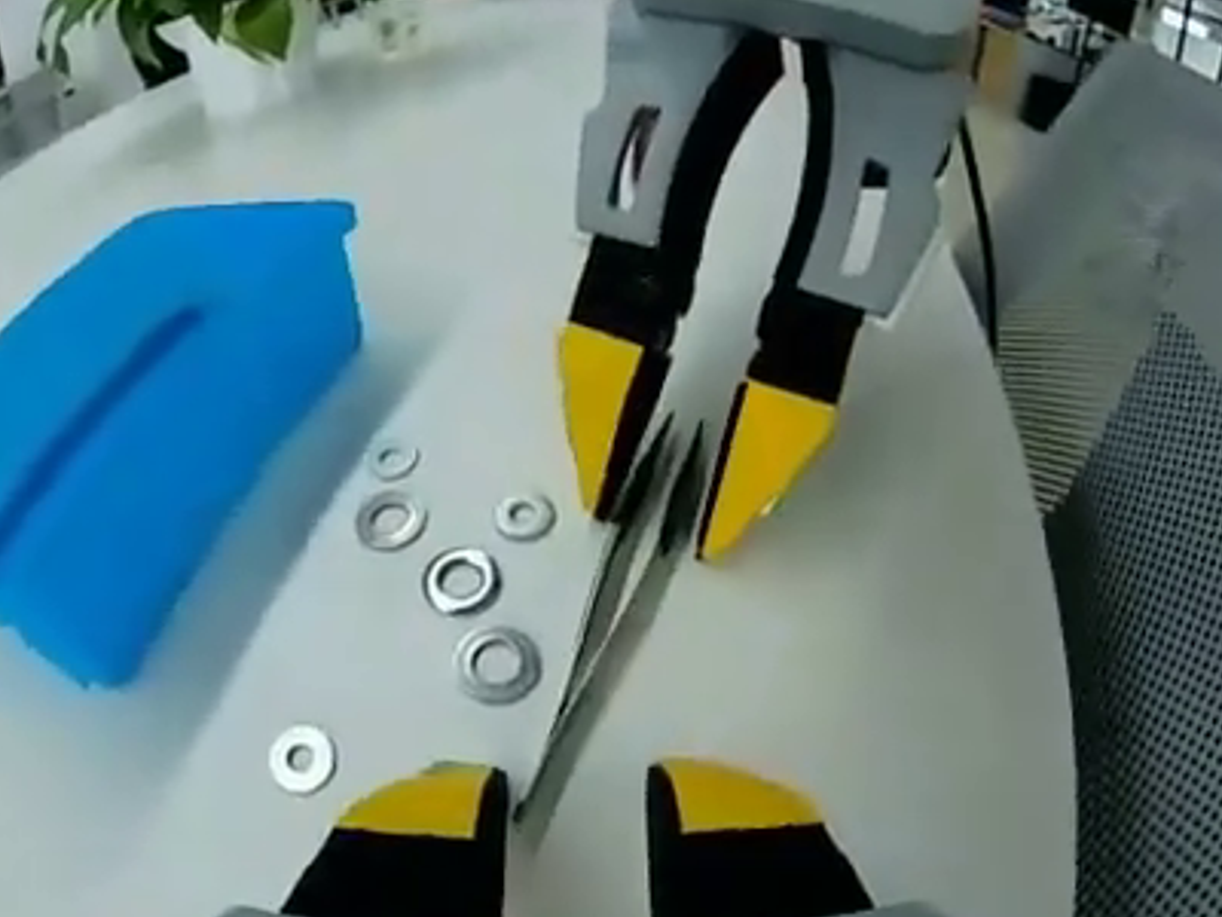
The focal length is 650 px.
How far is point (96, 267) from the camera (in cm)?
19.7
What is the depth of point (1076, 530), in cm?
18.0
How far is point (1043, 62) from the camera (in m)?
3.33
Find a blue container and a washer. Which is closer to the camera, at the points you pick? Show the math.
Blue container: pixel (135, 349), depth ≈ 22.3 cm
Washer: pixel (502, 670), depth ≈ 14.1 cm
Comparison: 14.1 < 22.3
Closer: washer
